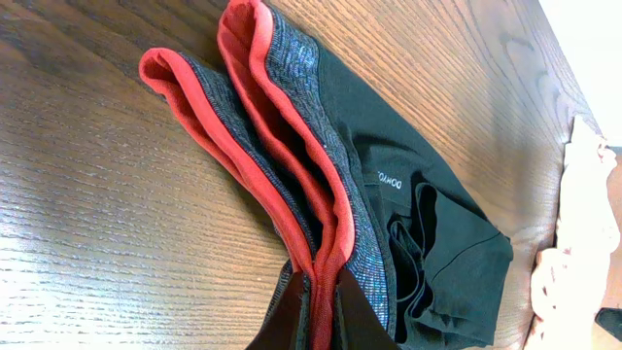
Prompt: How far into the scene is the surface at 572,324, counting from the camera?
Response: about 64.0 centimetres

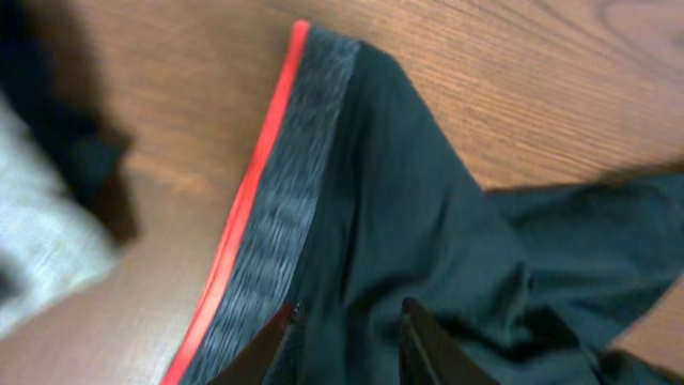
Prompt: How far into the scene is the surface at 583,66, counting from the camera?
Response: about 31.7 centimetres

